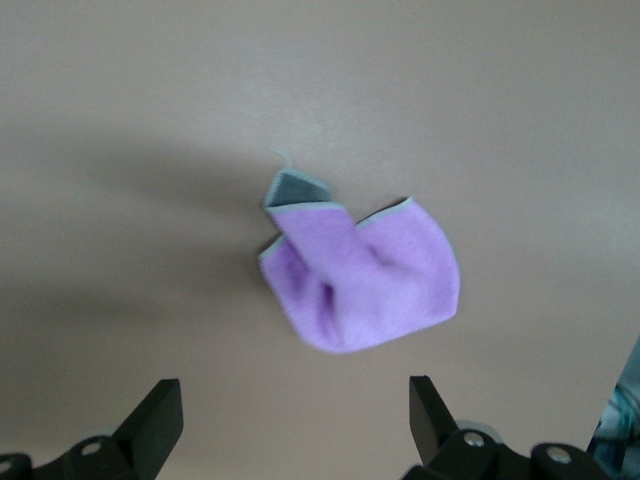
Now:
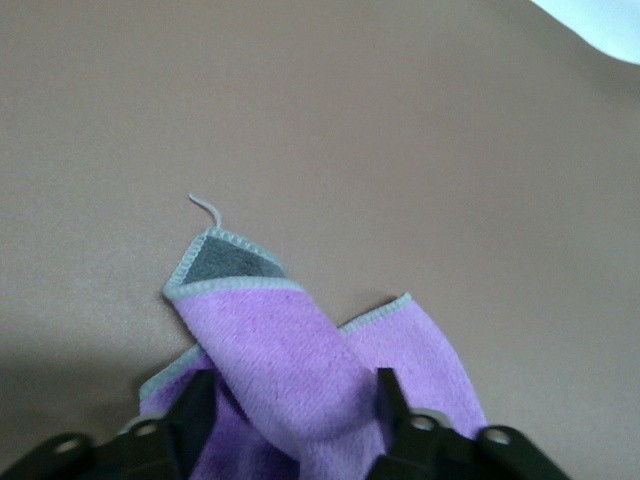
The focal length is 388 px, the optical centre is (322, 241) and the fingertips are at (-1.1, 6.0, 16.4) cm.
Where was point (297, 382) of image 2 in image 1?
[333, 258]
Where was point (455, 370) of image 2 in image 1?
[440, 243]
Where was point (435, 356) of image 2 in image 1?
[427, 235]
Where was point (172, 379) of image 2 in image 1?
[274, 250]
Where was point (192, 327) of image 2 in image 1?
[281, 227]
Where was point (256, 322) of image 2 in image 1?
[314, 228]
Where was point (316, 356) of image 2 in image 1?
[343, 246]
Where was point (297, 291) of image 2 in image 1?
[336, 209]
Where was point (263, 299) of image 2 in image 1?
[317, 215]
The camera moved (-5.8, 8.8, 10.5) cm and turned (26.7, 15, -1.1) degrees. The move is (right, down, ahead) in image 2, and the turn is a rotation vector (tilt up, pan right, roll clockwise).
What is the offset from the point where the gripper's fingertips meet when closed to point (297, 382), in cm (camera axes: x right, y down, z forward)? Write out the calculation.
Same point in image 1: (333, 258)
Lens distortion: small
With the camera's turn undone = (333, 258) rotated by (-26.7, -15, 1.1) degrees = (219, 462)
Disparity in y = 462 - 382 = 80 px
Pixels from centre = 462 - 241 = 221 px
Depth = (focal length * move down - pixels from centre * move ahead) / disparity = (388 * 8.8 - 221 * 10.5) / 80 = (3414.4 - 2320.5) / 80 = 1093.9 / 80 = 13.7 cm
Right of the camera = (x - centre x) * depth / focal length = (297 - 322) * 13.7 / 388 = -0.9 cm
Down from the camera = (y - centre y) * depth / focal length = (382 - 241) * 13.7 / 388 = 5.0 cm
Offset = (right, down, depth) - fingertips = (-0.9, 5.0, 13.7) - (-1.1, 6.0, 16.4) = (0.2, -1.0, -2.7) cm
Between the fingers? maybe
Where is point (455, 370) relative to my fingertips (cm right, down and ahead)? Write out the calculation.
Same point in image 1: (440, 243)
Lens distortion: small
With the camera's turn undone = (440, 243) rotated by (-26.7, -15, 1.1) degrees = (339, 436)
Disparity in x = 339 - 455 = -116 px
Pixels from centre = 339 - 322 = 17 px
Depth = (focal length * move right - pixels from centre * move ahead) / disparity = (388 * (-5.8) - 17 * 10.5) / (-116) = (-2250.4 - 178.5) / (-116) = -2428.9 / (-116) = 20.9 cm
Right of the camera = (x - centre x) * depth / focal length = (455 - 322) * 20.9 / 388 = 7.2 cm
Down from the camera = (y - centre y) * depth / focal length = (370 - 241) * 20.9 / 388 = 6.9 cm
Offset = (right, down, depth) - fingertips = (7.2, 6.9, 20.9) - (-1.1, 6.0, 16.4) = (8.3, 0.9, 4.5) cm
Between the fingers? no
